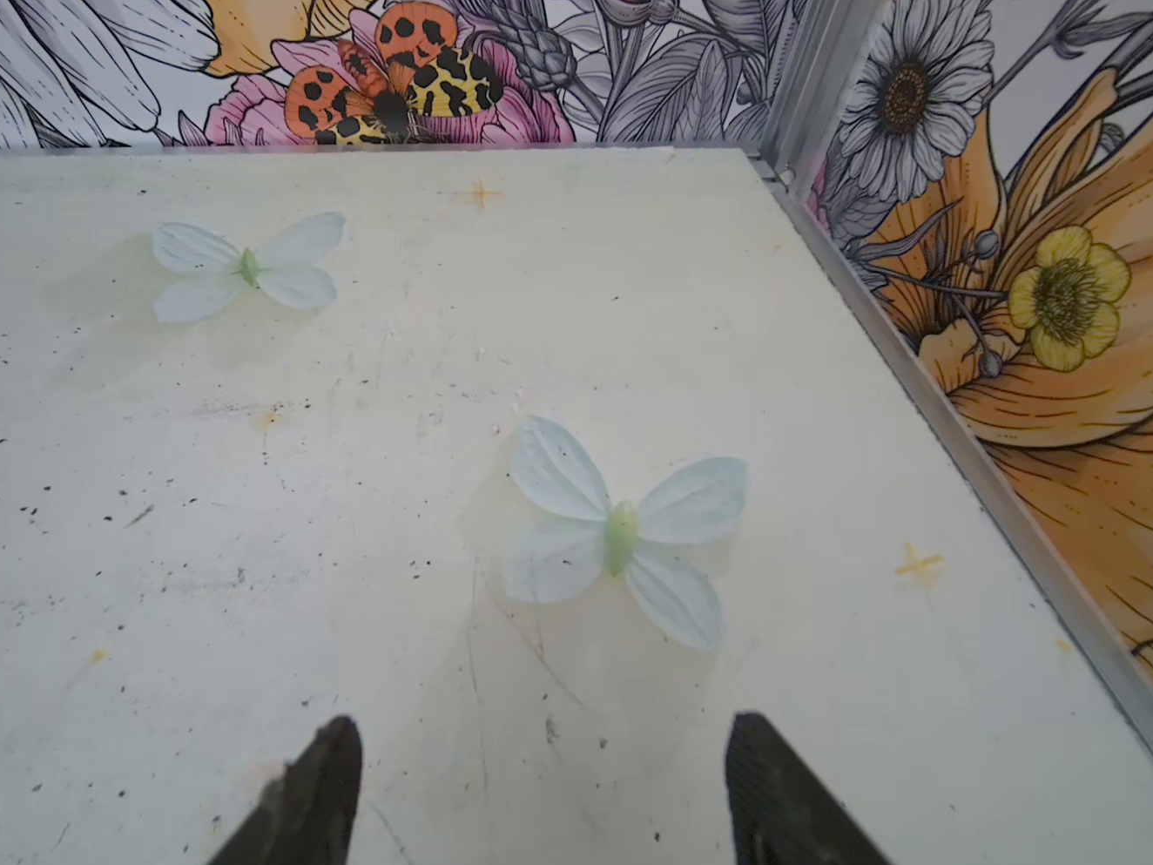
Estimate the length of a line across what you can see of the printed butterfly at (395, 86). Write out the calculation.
Real size ≈ 12.0 cm
Endpoints: (316, 140), (455, 47)
Size in the image = sqrt((455 - 316)^2 + (140 - 47)^2) = 167 px
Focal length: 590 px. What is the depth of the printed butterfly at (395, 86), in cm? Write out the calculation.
Distance from the camera = focal length * real size / size in the image = 590 * 12.0 / 167 = 42.4 cm
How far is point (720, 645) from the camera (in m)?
0.213
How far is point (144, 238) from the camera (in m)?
0.327
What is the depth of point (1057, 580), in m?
0.241
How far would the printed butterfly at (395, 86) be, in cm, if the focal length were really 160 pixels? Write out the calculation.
Distance from the camera = focal length * real size / size in the image = 160 * 12.0 / 167 = 11.5 cm
